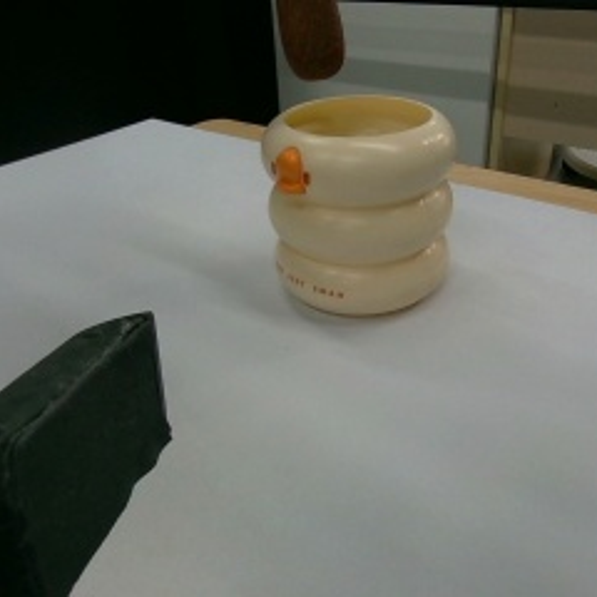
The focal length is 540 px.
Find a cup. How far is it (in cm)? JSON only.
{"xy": [356, 150], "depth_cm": 24.8}
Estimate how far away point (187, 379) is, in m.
0.263
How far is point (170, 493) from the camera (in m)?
0.209
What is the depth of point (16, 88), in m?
0.975
